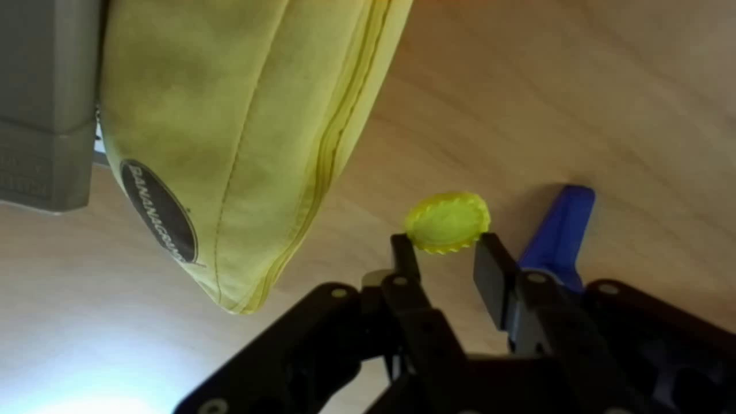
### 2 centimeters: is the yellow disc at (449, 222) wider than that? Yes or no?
Yes

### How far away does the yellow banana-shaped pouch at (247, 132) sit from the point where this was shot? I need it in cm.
Roughly 13.9 centimeters from the viewpoint.

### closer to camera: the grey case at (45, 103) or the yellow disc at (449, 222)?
Looks like the grey case.

